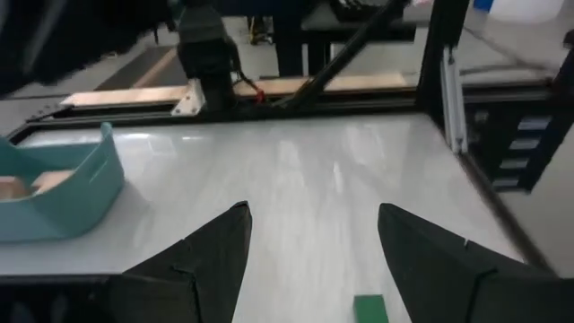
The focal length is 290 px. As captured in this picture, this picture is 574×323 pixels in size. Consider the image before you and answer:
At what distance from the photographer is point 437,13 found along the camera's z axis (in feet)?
1.323

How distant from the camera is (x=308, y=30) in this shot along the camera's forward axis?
0.800m

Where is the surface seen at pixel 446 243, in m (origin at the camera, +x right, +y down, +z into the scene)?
(0.039, 0.020, 0.072)

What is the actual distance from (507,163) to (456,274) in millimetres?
594

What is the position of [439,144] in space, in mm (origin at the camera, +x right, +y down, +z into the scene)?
(225, -29, 437)

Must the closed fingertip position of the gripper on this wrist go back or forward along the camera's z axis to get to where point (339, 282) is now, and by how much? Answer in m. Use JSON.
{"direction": "forward", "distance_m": 0.172}

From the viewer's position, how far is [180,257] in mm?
64

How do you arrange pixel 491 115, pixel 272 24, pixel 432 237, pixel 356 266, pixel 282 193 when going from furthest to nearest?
pixel 272 24
pixel 491 115
pixel 282 193
pixel 356 266
pixel 432 237

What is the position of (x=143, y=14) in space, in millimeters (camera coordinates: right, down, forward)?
(-90, -92, 177)

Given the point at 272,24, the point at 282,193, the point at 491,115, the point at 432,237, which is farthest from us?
the point at 272,24

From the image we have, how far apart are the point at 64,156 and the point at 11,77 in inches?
12.30

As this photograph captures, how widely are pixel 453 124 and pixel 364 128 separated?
0.130 metres

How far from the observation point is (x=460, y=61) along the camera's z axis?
42.6cm

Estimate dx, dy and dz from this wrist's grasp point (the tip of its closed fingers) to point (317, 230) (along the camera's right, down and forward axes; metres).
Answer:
(0.021, 0.056, 0.221)

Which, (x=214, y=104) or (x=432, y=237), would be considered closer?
(x=432, y=237)

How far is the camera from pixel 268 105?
519 mm

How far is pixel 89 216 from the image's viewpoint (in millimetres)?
348

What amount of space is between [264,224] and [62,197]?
0.734 feet

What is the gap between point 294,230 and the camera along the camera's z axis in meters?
0.332

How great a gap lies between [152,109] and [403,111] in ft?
1.537

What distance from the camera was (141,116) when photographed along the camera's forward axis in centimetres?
53.7

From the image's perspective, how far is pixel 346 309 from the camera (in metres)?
0.262

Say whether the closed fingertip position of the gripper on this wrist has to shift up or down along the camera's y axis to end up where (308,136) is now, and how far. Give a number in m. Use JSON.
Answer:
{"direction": "up", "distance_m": 0.064}

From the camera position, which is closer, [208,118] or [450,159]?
[450,159]

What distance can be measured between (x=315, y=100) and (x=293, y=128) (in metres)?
0.077

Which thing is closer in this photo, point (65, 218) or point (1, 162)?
point (65, 218)

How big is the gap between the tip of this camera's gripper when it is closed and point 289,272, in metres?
0.205
